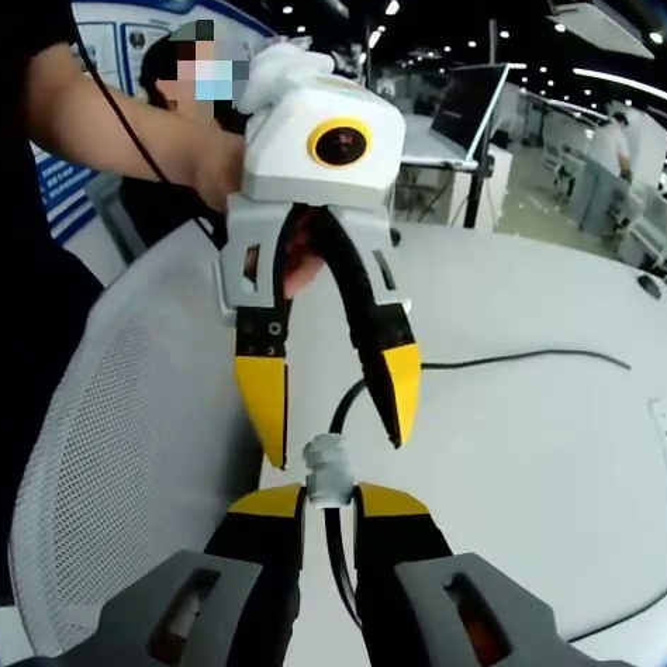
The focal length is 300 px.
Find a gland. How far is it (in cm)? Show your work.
Location: (329, 463)
Endpoints: (307, 473), (351, 468)
Apparent size = √((351 - 307)² + (473 - 468)²) = 44 px
Actual size ≈ 1.8 cm
Distance from the camera = focal length × actual size / apparent size = 300 × 1.8 / 44 = 12.3 cm
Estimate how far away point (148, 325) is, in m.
0.24
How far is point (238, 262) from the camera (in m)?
0.13
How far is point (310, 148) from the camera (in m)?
0.10
